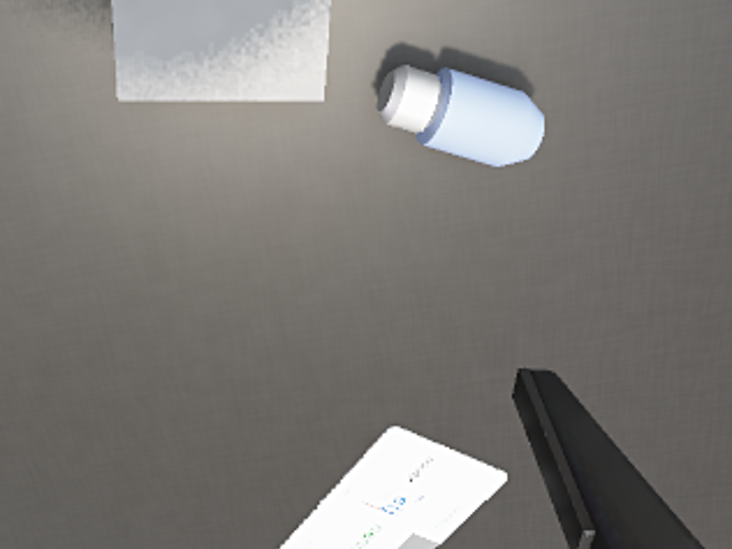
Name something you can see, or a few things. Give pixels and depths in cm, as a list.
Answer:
- plug (462,114): 25.1 cm
- block (221,5): 21.7 cm
- card (388,515): 37.0 cm

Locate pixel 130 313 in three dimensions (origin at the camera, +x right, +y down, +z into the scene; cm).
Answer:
(-7.6, 1.3, 29.9)

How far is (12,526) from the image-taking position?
0.350 meters

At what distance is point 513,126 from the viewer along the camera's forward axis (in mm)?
256

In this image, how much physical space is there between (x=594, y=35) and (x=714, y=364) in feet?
0.447

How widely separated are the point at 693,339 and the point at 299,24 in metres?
0.187

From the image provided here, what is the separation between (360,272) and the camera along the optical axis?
0.302 m

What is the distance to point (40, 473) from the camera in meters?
0.336

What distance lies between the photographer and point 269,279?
29.9 cm

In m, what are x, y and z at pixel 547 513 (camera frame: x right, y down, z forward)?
(0.069, 0.092, 0.381)

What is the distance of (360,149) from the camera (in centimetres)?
27.7

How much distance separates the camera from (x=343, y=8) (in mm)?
251

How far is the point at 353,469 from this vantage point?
35.3cm
